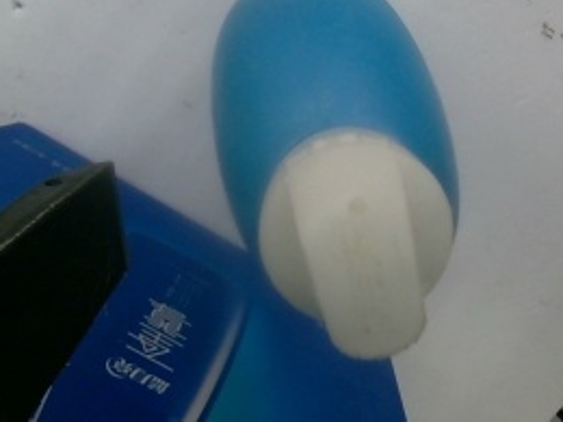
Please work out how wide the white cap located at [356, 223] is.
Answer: 1.2 inches
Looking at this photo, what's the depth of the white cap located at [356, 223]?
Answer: 2.8 inches
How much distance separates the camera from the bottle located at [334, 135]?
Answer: 3.2 inches
